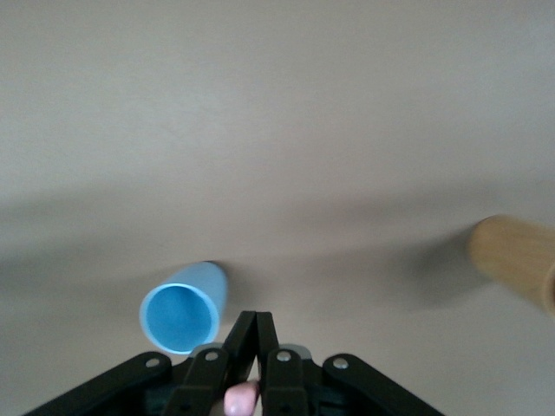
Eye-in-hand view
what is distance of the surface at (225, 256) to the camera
0.436 metres

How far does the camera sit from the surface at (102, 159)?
0.418 metres

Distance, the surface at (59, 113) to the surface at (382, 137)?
0.396 metres

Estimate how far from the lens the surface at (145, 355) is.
0.114 metres

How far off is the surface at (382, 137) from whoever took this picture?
0.399 metres

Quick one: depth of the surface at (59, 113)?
0.410 metres

